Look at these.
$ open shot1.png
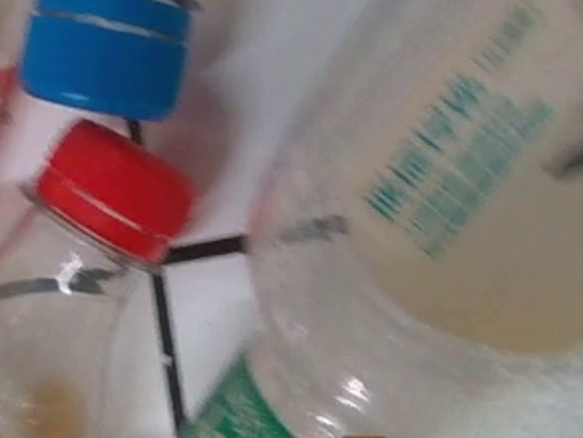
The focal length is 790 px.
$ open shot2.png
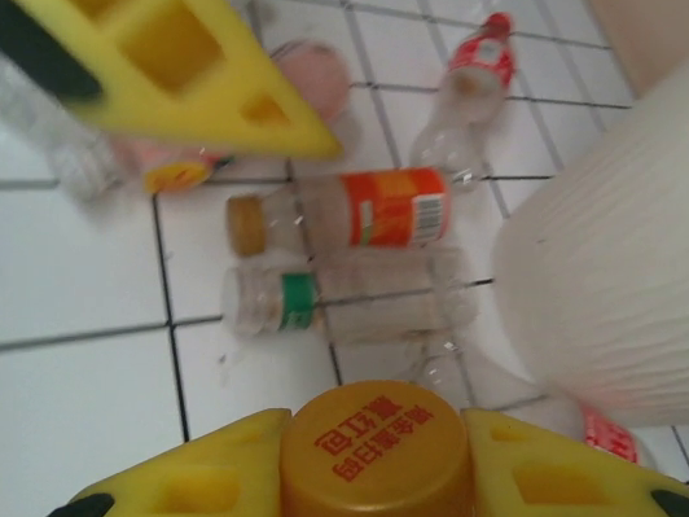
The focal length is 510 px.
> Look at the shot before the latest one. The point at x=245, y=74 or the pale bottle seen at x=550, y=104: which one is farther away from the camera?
The point at x=245, y=74, I'd say.
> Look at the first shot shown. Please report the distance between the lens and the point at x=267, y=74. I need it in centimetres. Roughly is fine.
Roughly 16 centimetres from the viewpoint.
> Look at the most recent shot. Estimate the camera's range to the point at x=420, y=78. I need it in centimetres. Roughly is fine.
Somewhere near 50 centimetres.
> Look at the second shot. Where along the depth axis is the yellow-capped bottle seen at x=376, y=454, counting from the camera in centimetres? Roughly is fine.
Around 7 centimetres.
